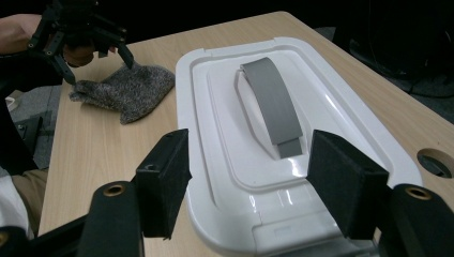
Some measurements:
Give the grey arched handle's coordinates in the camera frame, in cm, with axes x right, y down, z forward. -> 3.0, -4.1, 19.0
